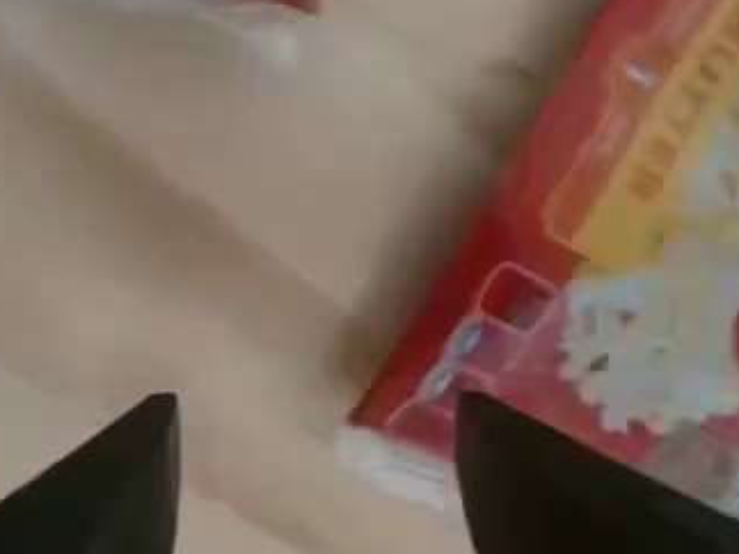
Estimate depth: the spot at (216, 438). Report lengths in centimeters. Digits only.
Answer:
14.2
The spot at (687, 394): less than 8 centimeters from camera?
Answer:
no
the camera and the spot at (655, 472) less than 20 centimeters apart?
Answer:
yes
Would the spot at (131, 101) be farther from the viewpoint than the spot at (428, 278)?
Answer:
no
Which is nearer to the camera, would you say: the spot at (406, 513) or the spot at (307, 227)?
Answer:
spot at (307, 227)
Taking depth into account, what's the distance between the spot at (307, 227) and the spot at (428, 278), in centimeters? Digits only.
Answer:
2.6
